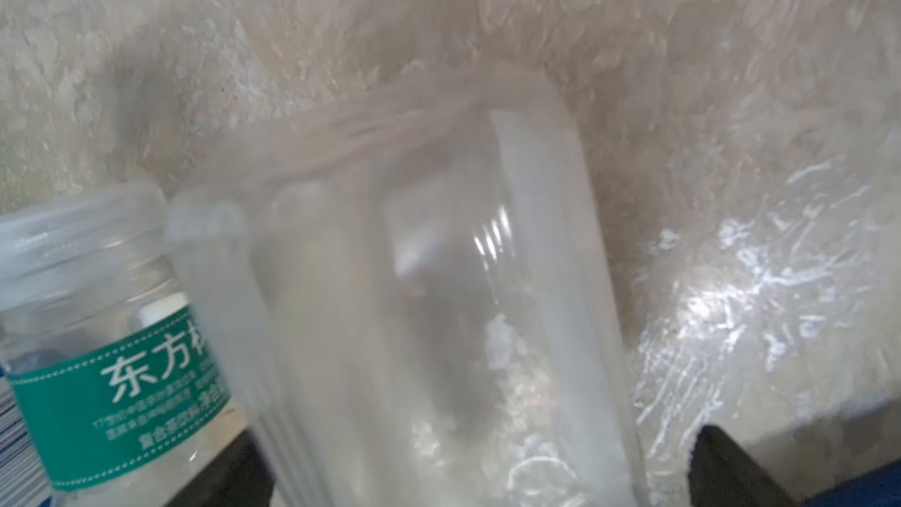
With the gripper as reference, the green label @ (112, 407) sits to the left.
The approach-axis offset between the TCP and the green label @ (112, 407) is 0.016 m.
